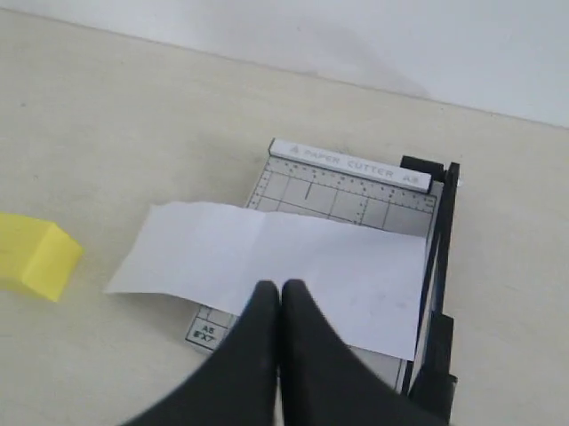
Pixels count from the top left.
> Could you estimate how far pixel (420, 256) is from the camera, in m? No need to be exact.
Pixel (420, 256) lies at roughly 0.39 metres from the camera.
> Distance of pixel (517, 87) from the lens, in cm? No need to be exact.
The depth of pixel (517, 87) is 47 centimetres.
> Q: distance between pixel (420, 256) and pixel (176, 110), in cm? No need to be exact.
Going straight from pixel (420, 256) to pixel (176, 110) covers 35 centimetres.
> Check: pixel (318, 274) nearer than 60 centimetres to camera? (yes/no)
yes
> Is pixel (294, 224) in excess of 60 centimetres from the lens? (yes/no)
no
